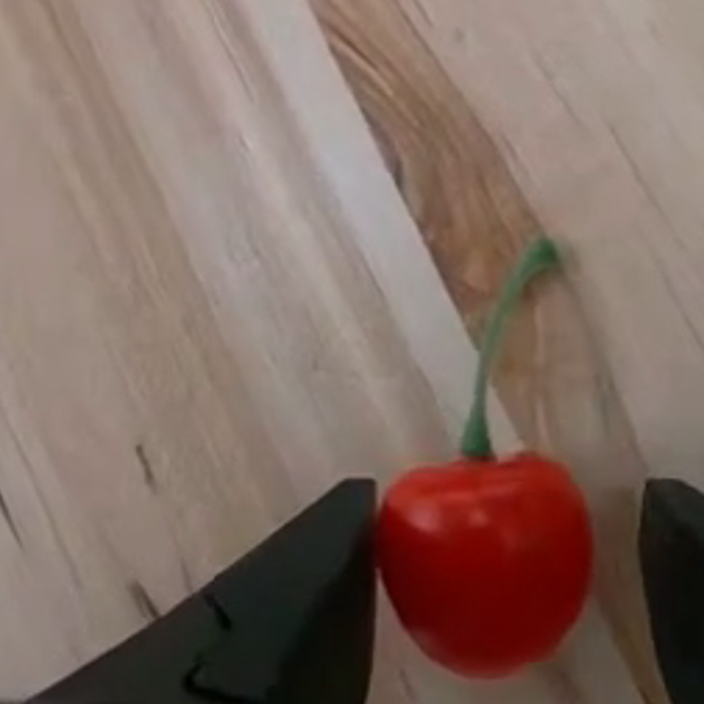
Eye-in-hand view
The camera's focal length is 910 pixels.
**Estimate the red tomato at (482, 530)'s real width, not how big it looks in the image. Measure in centimetres.**
2 cm.

**If I'm looking through this camera, how far away is the red tomato at (482, 530)?
a. 15 cm
b. 9 cm**
b

